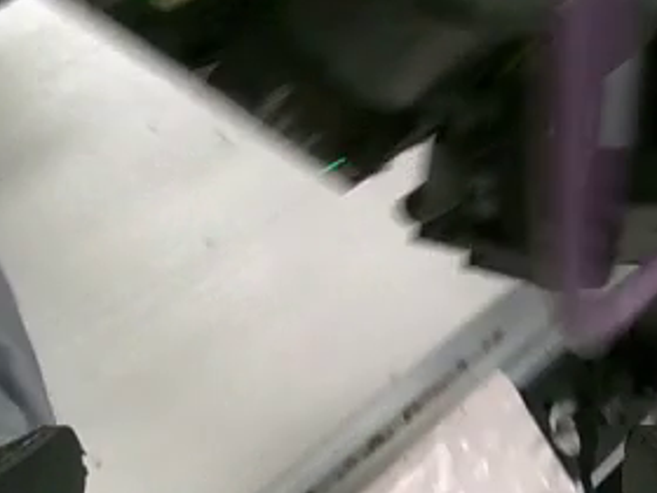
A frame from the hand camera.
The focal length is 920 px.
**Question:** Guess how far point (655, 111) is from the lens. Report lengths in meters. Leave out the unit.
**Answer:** 0.238

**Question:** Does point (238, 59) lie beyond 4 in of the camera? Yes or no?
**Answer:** yes

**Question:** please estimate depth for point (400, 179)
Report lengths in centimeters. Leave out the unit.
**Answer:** 51.3

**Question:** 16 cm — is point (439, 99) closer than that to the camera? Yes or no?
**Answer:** no

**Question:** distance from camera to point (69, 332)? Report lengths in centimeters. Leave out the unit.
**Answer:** 42.7

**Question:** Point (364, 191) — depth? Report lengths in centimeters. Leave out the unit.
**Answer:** 50.2

